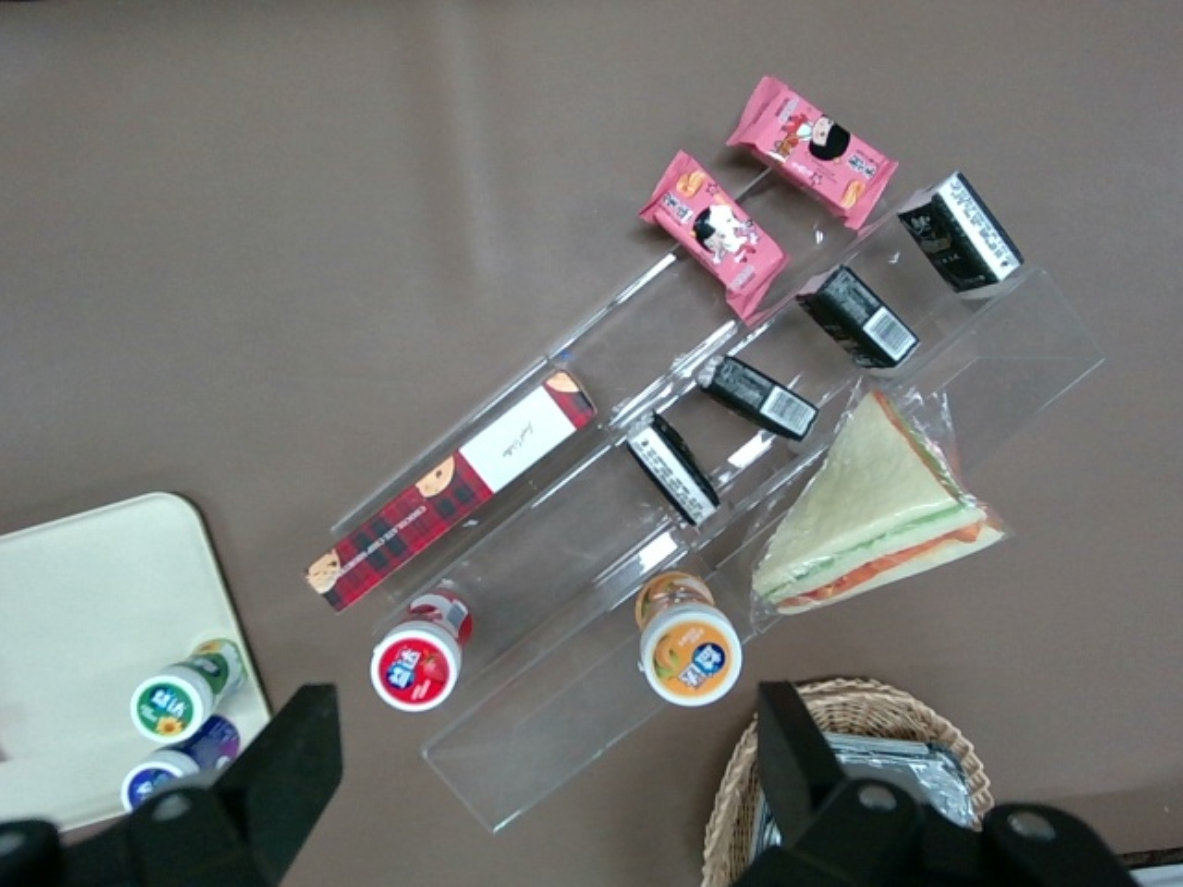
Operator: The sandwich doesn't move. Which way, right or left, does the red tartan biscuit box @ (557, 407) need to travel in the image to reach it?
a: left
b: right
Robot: b
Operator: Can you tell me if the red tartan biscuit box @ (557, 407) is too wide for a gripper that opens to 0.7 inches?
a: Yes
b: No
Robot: a
